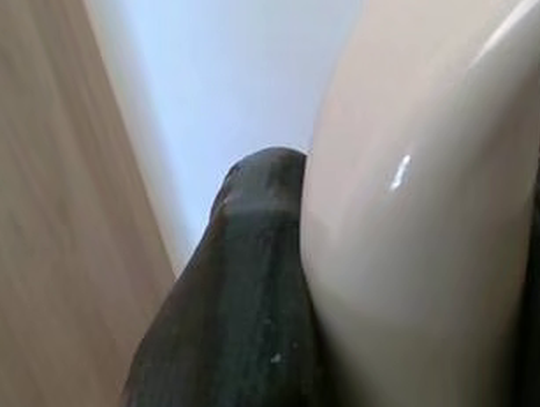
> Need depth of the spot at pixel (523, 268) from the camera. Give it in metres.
0.06 metres
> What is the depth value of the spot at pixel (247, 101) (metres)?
0.81 metres
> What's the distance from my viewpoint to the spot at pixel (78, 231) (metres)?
0.97 metres
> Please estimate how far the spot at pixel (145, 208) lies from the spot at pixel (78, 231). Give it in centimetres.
11 centimetres
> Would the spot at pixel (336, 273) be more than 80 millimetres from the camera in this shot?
no
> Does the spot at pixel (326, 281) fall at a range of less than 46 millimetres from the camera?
no
